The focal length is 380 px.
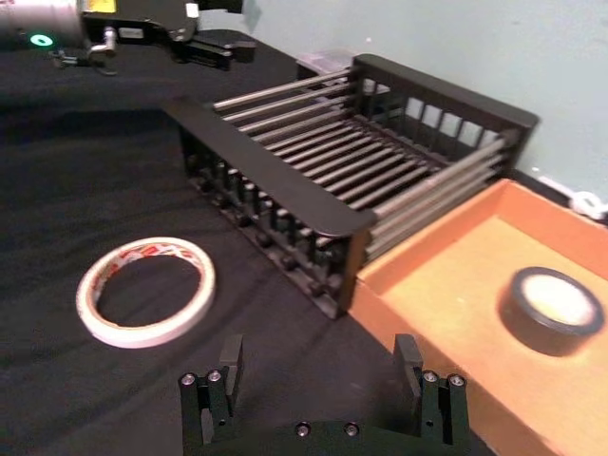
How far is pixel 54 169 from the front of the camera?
0.384 m

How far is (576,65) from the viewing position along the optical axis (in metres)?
0.354

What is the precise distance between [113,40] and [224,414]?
33.3 cm

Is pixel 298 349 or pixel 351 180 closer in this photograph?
pixel 298 349

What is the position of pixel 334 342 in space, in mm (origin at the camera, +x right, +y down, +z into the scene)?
(19, 72, 248)

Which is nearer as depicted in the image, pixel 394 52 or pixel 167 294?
pixel 167 294

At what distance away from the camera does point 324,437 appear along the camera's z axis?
114mm

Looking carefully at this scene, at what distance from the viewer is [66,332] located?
24.2 centimetres

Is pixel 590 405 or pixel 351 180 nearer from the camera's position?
pixel 590 405

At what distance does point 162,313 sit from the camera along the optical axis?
0.846ft

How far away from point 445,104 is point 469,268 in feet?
0.562

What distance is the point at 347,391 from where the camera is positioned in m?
0.223

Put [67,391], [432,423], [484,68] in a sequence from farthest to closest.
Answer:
[484,68]
[67,391]
[432,423]

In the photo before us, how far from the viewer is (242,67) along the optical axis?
2.135 feet

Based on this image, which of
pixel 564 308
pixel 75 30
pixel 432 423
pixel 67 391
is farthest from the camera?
pixel 75 30

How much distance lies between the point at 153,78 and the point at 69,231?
1.228 feet

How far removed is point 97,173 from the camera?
382mm

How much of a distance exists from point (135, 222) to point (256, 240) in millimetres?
114

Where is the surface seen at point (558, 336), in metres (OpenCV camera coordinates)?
(0.161, 0.066, 0.237)

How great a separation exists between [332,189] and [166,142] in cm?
21.6

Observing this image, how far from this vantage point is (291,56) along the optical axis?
70.8cm

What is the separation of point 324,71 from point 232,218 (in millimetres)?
294

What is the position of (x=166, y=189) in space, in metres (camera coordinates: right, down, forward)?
(-0.137, -0.043, 0.367)
